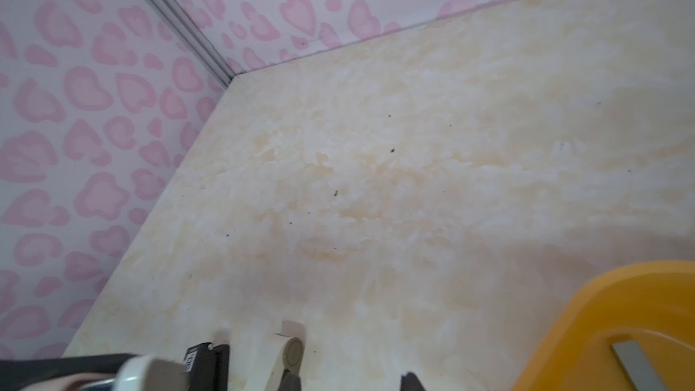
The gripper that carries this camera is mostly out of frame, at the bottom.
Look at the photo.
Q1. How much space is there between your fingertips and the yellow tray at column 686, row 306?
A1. 17.3cm

